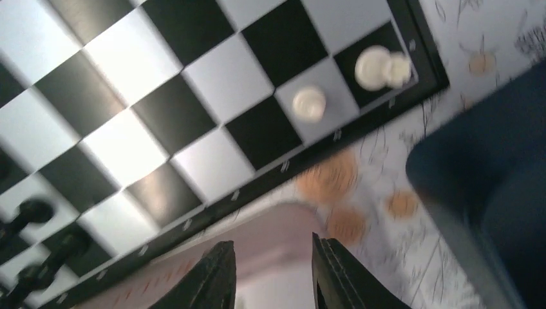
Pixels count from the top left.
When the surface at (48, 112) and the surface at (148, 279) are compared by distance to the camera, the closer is the surface at (48, 112).
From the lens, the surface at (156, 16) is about 122 mm away.
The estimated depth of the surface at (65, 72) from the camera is 127 mm.
